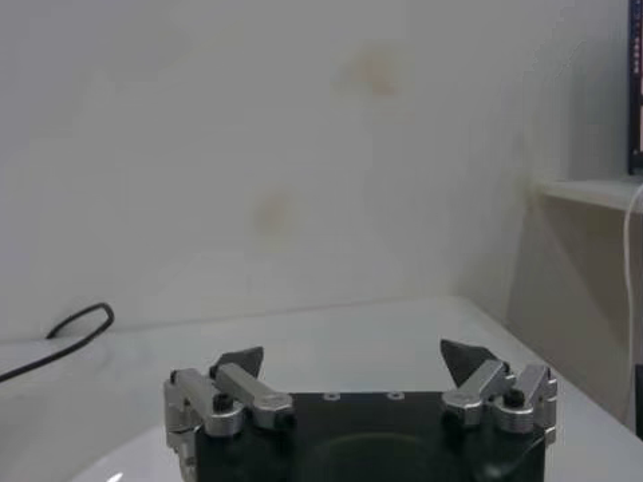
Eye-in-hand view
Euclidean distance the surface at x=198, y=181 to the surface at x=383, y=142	253 mm
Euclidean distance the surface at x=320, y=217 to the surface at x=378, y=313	155 mm
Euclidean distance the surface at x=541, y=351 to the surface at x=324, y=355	414 mm
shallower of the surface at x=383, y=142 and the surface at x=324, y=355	the surface at x=324, y=355
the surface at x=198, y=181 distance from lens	587 mm
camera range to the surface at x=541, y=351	707 mm
